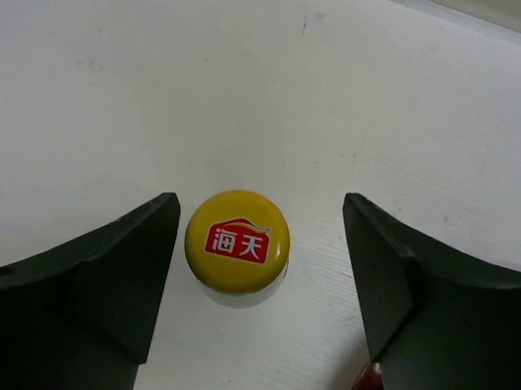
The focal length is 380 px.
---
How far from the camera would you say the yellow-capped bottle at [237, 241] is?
119 mm.
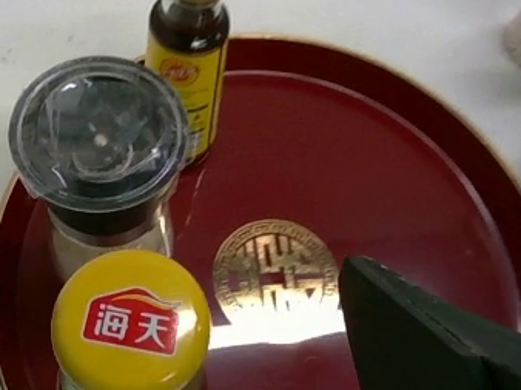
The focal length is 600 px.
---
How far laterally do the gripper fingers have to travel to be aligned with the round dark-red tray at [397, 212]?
Right by 131 mm.
